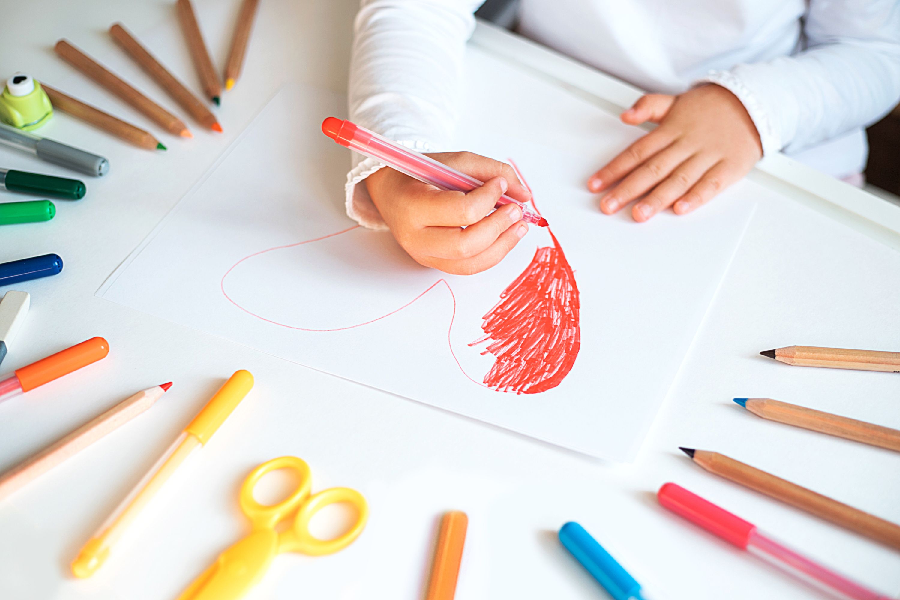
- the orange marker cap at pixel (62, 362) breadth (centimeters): 1.3
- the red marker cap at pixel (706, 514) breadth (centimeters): 1.2
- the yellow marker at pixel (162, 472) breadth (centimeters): 0.9
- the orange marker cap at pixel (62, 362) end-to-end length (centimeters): 5.1
